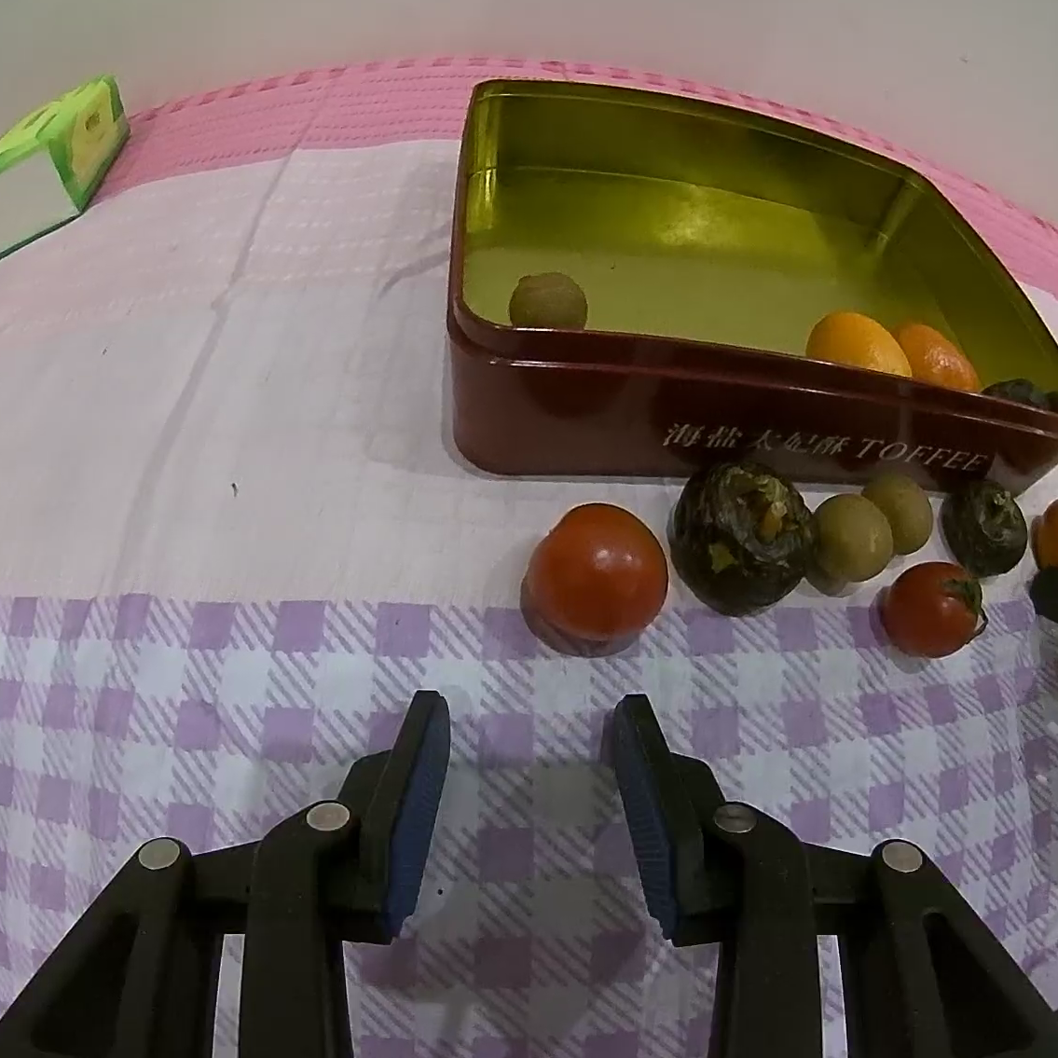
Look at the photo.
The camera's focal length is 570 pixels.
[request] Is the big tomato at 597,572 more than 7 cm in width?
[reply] No.
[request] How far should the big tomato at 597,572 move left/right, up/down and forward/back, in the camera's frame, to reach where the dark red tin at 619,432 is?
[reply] Right 0.8 cm / up 3.5 cm / forward 2.1 cm.
